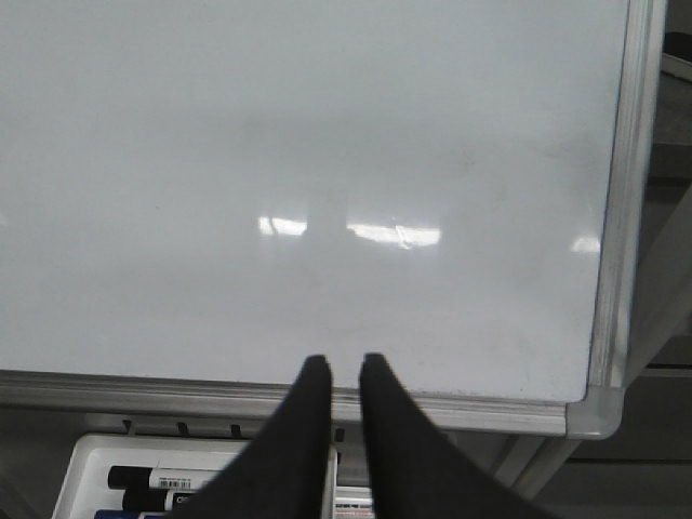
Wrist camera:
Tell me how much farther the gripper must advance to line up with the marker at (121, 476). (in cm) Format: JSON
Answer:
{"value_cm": 21.9}
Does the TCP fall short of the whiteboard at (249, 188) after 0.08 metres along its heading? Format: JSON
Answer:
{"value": true}
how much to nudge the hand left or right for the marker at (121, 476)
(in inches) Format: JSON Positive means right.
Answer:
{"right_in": -6.7}
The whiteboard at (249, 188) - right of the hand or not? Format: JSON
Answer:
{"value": false}
